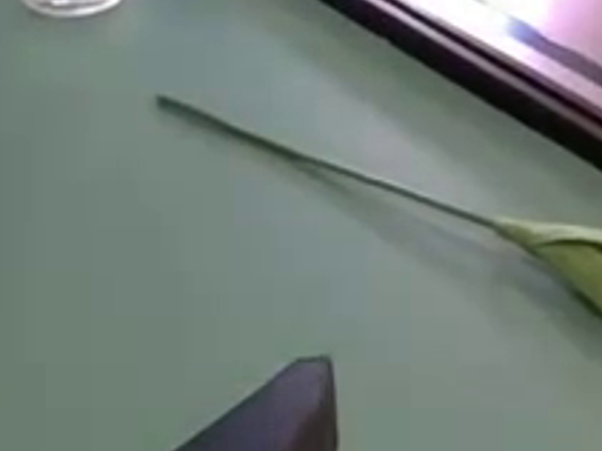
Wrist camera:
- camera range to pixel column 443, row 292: 34.0 cm
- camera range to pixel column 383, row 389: 30.6 cm
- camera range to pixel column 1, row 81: 45.1 cm
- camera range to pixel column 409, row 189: 38.5 cm
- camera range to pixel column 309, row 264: 35.3 cm
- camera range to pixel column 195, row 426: 29.8 cm
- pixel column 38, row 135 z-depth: 41.8 cm
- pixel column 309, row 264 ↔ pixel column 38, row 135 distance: 14.2 cm
